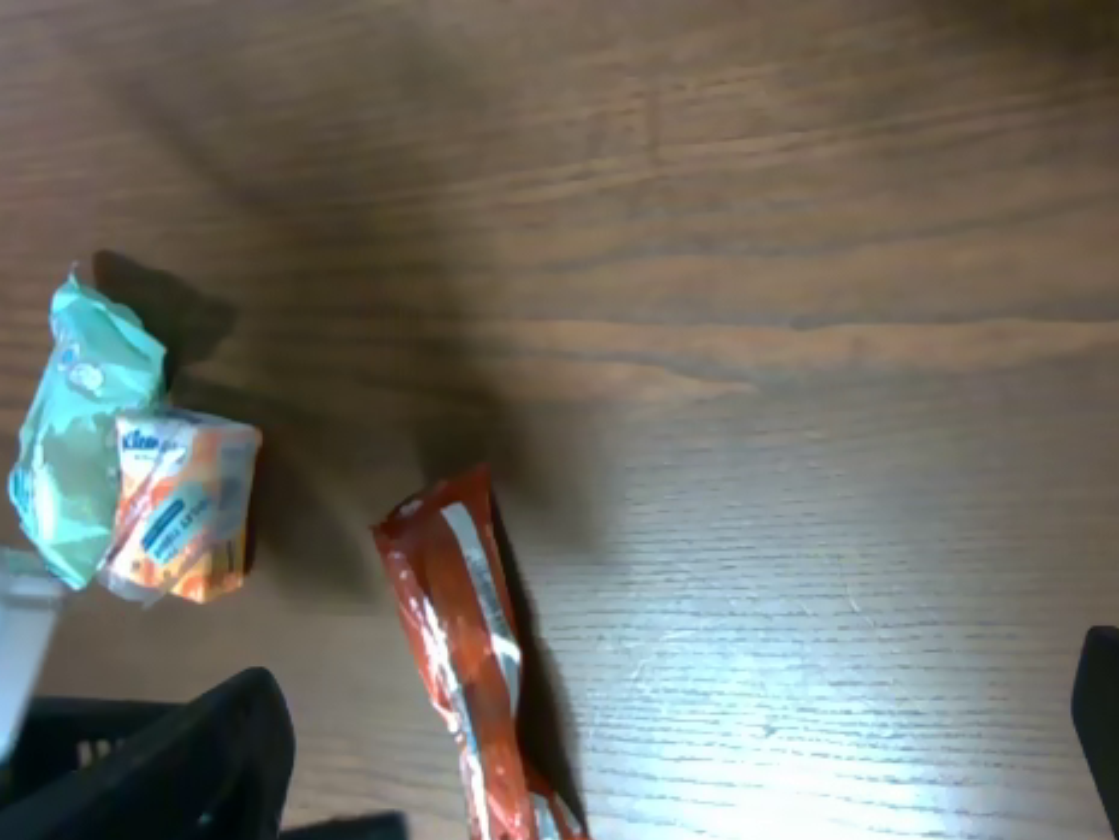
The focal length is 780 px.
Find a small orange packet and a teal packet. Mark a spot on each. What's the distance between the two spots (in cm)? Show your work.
Small orange packet: at (181, 504), depth ~ 31.1 cm
Teal packet: at (102, 412), depth ~ 31.2 cm
Gap in the image plane ~ 4.9 cm
Depth gap = 31.2 - 31.1 = 0.1 cm
Distance = sqrt(gap in the image plane**2 + depth gap**2) = sqrt(4.9**2 + 0.1**2) = 4.9 cm
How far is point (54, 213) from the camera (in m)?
0.35
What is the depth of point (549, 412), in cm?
30.0
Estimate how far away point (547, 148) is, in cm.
28.9
